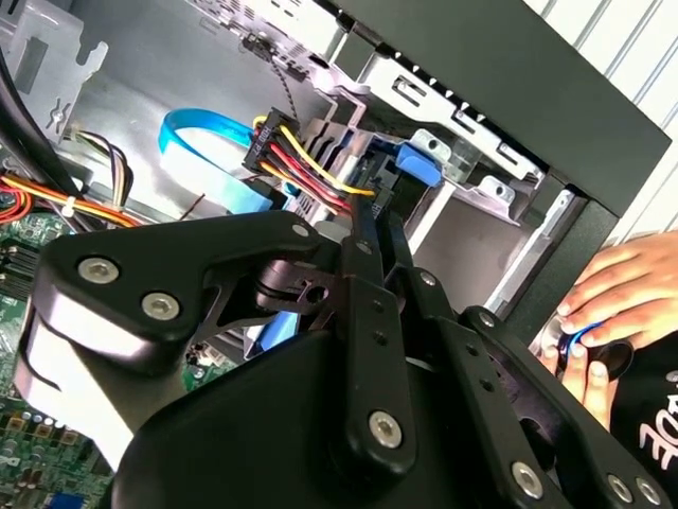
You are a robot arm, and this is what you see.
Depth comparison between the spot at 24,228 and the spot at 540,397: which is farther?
The spot at 24,228.
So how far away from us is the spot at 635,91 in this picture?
Approx. 35.2 centimeters.
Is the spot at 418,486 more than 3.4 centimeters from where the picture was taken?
Yes.
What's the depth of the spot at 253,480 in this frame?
Approx. 5.7 centimeters.
